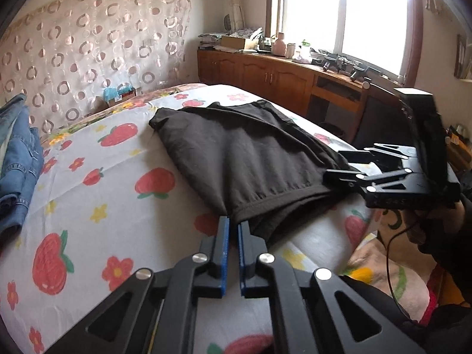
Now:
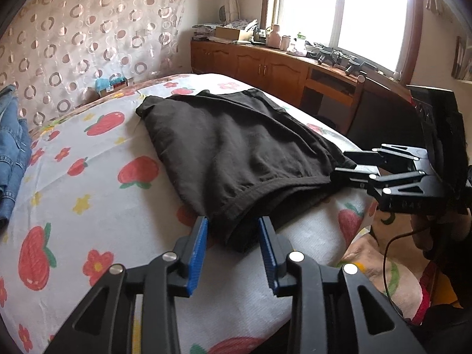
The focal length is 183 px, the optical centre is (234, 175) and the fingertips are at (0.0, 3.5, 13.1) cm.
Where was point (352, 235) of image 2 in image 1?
[358, 239]
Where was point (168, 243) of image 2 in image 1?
[187, 250]
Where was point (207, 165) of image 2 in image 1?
[221, 176]
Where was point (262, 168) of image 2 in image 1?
[274, 178]
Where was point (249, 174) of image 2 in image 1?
[262, 184]
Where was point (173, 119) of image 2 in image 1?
[186, 131]
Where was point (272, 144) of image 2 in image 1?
[282, 155]
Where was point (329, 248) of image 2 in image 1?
[336, 252]
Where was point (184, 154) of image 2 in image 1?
[199, 165]
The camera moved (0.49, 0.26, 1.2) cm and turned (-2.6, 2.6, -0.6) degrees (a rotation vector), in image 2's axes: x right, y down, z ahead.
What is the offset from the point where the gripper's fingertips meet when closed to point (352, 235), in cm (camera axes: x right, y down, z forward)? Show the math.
In image 1: (358, 239)
Lens distortion: too large to triangulate
Estimated depth: about 14.5 cm
Right of the camera: about 11.6 cm
Down from the camera: about 5.9 cm
From the fingertips = (right, down, depth) - fingertips = (11.6, 5.9, 14.5) - (0.0, 3.5, 13.1) = (11.6, 2.4, 1.4) cm
Between the fingers? no
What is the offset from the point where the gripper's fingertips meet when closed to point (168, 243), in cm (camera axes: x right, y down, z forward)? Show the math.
In image 1: (187, 250)
Lens distortion: too large to triangulate
Estimated depth: about 13.2 cm
Right of the camera: about -5.2 cm
Down from the camera: about 5.4 cm
From the fingertips = (right, down, depth) - fingertips = (-5.2, 5.4, 13.2) - (0.0, 3.5, 13.1) = (-5.2, 1.9, 0.1) cm
Between the fingers? no
